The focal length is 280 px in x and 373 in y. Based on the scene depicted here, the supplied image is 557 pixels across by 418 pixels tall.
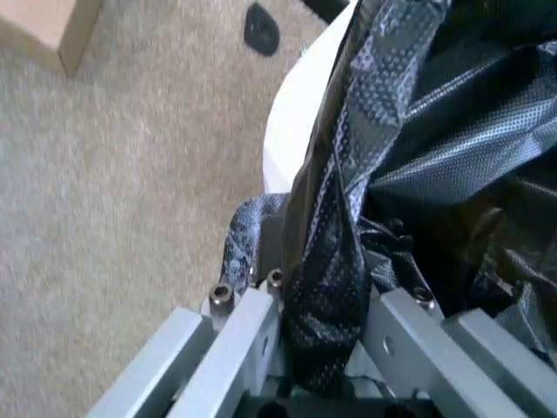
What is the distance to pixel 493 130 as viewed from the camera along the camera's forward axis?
0.107 meters

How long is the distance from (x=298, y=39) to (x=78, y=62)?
1.066ft

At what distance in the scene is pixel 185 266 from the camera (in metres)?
0.374

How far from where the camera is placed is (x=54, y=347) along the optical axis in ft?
1.003

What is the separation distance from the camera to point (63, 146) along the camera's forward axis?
12.82 inches

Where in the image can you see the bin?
(291, 131)

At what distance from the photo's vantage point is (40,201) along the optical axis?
12.27 inches

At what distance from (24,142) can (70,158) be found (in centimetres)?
4.4

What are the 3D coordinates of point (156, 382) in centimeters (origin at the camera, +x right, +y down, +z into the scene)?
(-2.8, 3.0, 6.5)

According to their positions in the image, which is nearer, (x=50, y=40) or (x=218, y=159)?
(x=50, y=40)

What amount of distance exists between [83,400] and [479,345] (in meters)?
0.383

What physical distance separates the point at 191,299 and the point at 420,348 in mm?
344

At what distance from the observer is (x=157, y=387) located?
6.5cm

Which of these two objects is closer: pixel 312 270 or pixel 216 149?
pixel 312 270

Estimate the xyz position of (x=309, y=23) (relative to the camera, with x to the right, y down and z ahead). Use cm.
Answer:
(5.9, -24.7, 49.5)

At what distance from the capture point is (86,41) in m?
0.340

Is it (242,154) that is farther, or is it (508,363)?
(242,154)

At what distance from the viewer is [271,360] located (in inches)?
3.49
